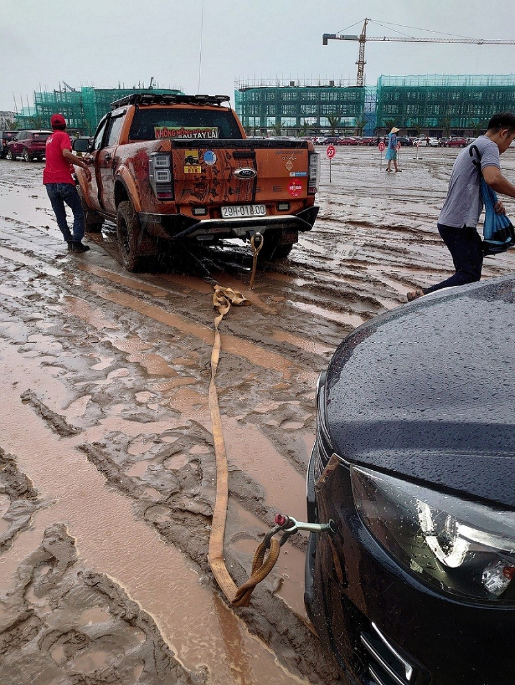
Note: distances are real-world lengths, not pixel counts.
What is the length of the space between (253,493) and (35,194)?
14.8 metres

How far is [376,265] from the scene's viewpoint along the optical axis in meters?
6.68

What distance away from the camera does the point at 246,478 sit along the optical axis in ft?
9.10

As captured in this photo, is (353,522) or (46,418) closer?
(353,522)

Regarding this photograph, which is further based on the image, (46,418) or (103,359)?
(103,359)

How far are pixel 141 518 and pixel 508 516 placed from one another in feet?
5.81

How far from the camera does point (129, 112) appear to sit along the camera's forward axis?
22.2 feet

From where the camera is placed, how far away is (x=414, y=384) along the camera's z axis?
5.27 feet

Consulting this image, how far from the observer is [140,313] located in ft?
17.3

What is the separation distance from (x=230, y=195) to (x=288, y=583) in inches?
178

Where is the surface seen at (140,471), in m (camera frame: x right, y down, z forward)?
(-0.61, 0.67, 2.81)

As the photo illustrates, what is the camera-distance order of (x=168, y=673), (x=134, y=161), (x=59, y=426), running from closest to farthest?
1. (x=168, y=673)
2. (x=59, y=426)
3. (x=134, y=161)

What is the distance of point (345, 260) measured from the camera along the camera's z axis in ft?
23.1

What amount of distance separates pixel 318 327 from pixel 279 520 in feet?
11.0

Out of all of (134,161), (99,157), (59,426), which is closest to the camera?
(59,426)

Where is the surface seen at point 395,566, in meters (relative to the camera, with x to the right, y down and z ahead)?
(0.32, 0.51, 1.24)

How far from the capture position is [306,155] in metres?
6.24

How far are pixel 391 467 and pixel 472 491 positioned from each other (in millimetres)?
205

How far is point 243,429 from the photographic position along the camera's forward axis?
3195mm

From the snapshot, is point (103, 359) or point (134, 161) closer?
point (103, 359)

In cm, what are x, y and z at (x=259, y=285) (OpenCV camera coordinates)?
(2, -64, 609)

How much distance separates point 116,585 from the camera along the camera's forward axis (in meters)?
2.11

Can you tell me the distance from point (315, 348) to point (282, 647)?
2.70 m
